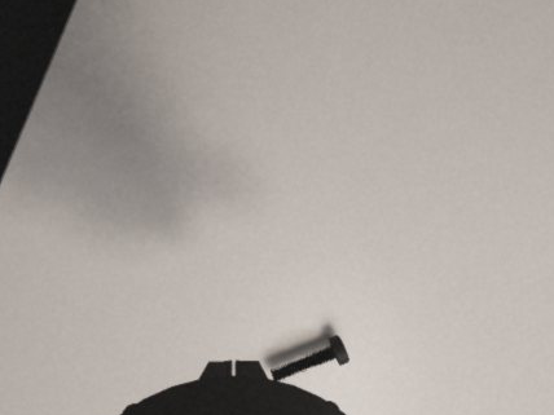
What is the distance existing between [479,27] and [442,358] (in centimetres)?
18.6

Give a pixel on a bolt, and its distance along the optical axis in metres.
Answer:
[315,358], 0.200 metres

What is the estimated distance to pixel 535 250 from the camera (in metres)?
0.23

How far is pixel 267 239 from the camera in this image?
0.20 m

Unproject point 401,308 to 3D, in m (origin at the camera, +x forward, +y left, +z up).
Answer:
(0.216, -0.071, -0.058)

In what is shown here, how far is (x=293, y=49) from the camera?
0.659 feet

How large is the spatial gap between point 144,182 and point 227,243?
54mm

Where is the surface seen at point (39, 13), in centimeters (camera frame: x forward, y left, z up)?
(67.0, 42.5, 34.7)

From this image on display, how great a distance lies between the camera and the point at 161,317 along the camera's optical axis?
198 millimetres

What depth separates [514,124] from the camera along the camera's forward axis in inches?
8.63

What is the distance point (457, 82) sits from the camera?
21.3cm

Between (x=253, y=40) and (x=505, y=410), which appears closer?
(x=253, y=40)

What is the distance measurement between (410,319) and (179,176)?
15.2 centimetres

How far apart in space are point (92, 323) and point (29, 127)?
106 mm

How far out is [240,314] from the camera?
0.669 feet

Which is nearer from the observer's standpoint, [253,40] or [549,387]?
[253,40]

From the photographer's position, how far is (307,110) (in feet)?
0.67
